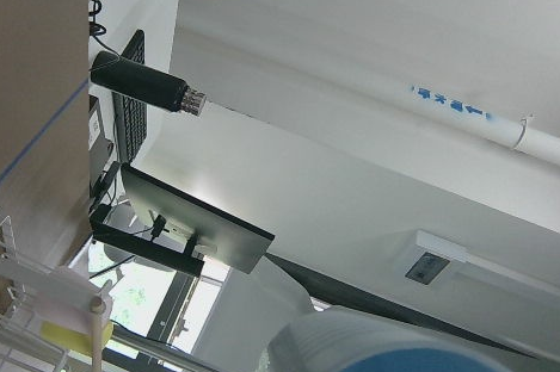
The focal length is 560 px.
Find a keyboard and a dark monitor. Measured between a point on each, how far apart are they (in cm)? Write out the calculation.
Keyboard: at (130, 111), depth ≈ 137.0 cm
Dark monitor: at (228, 239), depth ≈ 112.7 cm
Offset across the image ≈ 36.9 cm
Depth offset = 137.0 − 112.7 = 24.3 cm
Distance = √(offset across the image² + depth offset²) = √(36.9² + 24.3²) = 44.2 cm
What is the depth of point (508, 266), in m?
2.566
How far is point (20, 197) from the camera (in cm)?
73.6
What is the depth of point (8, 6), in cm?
54.3
